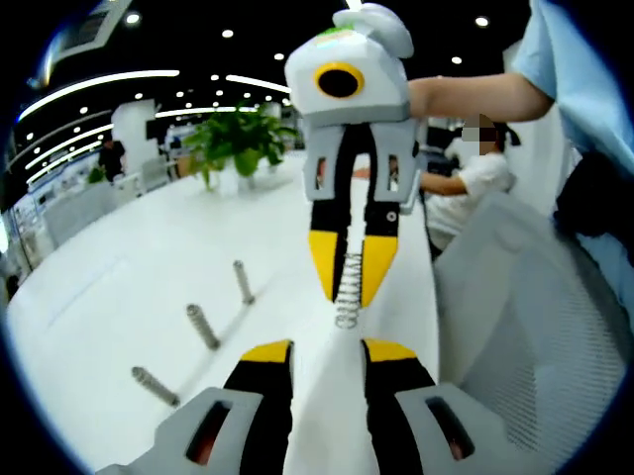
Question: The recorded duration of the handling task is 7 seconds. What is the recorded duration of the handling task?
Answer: The recorded duration of the handling task is 7 seconds.

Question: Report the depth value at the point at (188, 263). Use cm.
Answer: 29.8 cm.

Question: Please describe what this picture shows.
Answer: The picture shows a hand-held gripper holding a metal spring above a white table in an office, with three slender metal objects standing or leaning on the table, a second gripper's jaws in the foreground, and green plants and people in the background.

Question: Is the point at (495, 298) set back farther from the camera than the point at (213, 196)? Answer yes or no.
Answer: No.

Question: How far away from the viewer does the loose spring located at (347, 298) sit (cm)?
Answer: 13.7 cm.

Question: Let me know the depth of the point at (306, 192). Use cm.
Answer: 14.6 cm.

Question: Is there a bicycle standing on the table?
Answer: No, there is no bicycle on the table.

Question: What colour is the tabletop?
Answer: The tabletop is white.

